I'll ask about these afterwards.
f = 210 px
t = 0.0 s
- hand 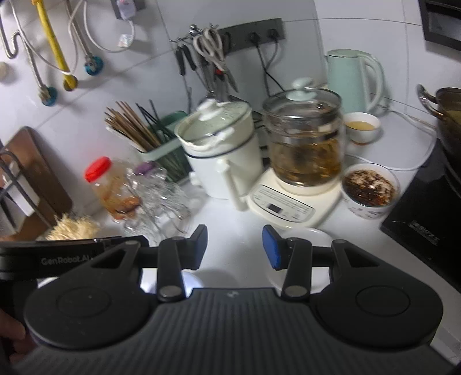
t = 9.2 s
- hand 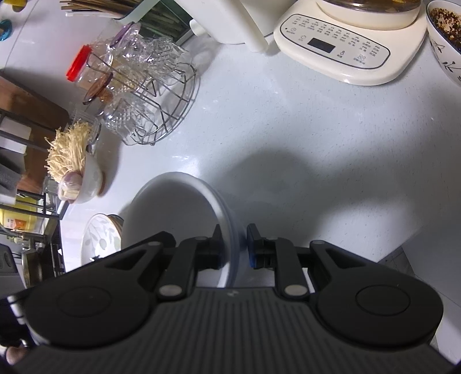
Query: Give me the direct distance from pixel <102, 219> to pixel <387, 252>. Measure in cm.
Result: I get 37.8 cm.
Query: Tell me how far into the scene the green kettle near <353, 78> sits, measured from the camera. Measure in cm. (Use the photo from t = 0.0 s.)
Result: 51.6 cm.
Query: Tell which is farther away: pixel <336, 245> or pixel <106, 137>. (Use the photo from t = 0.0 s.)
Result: Pixel <106, 137> is the more distant one.
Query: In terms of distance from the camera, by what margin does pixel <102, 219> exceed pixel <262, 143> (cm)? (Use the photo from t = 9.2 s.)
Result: Looks like 5.6 cm.
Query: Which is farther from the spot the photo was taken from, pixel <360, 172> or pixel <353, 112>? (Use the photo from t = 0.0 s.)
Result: It's pixel <353, 112>.
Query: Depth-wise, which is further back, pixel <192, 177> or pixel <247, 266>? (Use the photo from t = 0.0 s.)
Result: The farther one is pixel <192, 177>.
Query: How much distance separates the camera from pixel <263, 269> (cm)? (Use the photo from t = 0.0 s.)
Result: Around 34.9 cm.
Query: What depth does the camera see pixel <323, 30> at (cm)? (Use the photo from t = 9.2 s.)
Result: Approximately 18.7 cm.
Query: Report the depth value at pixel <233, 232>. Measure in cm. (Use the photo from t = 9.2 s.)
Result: Roughly 11.4 cm.
